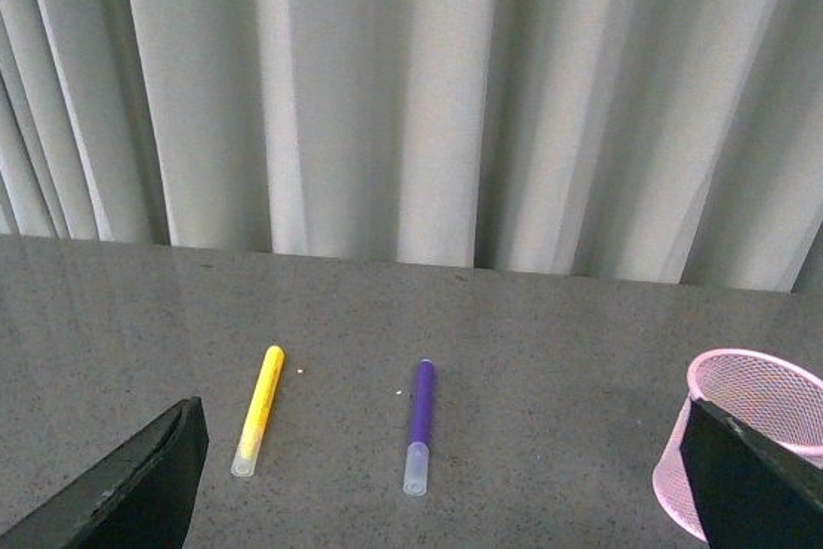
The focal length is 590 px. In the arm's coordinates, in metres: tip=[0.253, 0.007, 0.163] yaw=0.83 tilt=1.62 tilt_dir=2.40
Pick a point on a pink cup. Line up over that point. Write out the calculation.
Pink cup: at (776, 403)
Where the gripper would land: below the picture
Gap right in the picture ≈ 0.252 m
Gap up in the picture ≈ 0.227 m
Picture right, in the arm's axes = (cos(yaw), sin(yaw)) = (cos(0.83), sin(0.83)) = (0.675, 0.738)
Picture up, in the arm's axes = (-sin(yaw), cos(yaw)) = (-0.738, 0.675)
Move = gap right × picture right + gap up × picture up = 0.252 × (0.675, 0.738) + 0.227 × (-0.738, 0.675) = (0.003, 0.339) m
Goal = tip + move = (0.253, 0.007) + (0.003, 0.339) = (0.256, 0.346) m
Distance to move = √(0.003² + 0.339²) = 0.339 m
Already lined up (within 0.02 m)? 0.339 ≥ 0.02, so no
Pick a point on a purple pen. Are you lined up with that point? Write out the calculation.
Purple pen: at (418, 425)
Where the gripper would land: below the picture
Gap right in the picture ≈ 0.023 m
Gap up in the picture ≈ 0.271 m
Picture right, in the arm's axes = (cos(yaw), sin(yaw)) = (cos(0.83), sin(0.83)) = (0.675, 0.738)
Picture up, in the arm's axes = (-sin(yaw), cos(yaw)) = (-0.738, 0.675)
Move = gap right × picture right + gap up × picture up = 0.023 × (0.675, 0.738) + 0.271 × (-0.738, 0.675) = (-0.184, 0.200) m
Goal = tip + move = (0.253, 0.007) + (-0.184, 0.200) = (0.069, 0.207) m
Distance to move = √((-0.184)² + 0.200²) = 0.272 m
Lined up (within 0.02 m)? 0.272 ≥ 0.02, so no
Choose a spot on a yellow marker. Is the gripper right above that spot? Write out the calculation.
Yellow marker: at (259, 409)
Where the gripper would land: below the picture
Gap right in the picture ≈ -0.098 m
Gap up in the picture ≈ 0.279 m
Picture right, in the arm's axes = (cos(yaw), sin(yaw)) = (cos(0.83), sin(0.83)) = (0.675, 0.738)
Picture up, in the arm's axes = (-sin(yaw), cos(yaw)) = (-0.738, 0.675)
Move = gap right × picture right + gap up × picture up = -0.098 × (0.675, 0.738) + 0.279 × (-0.738, 0.675) = (-0.272, 0.116) m
Goal = tip + move = (0.253, 0.007) + (-0.272, 0.116) = (-0.019, 0.123) m
Distance to move = √((-0.272)² + 0.116²) = 0.296 m
Lined up (within 0.02 m)? 0.296 ≥ 0.02, so no
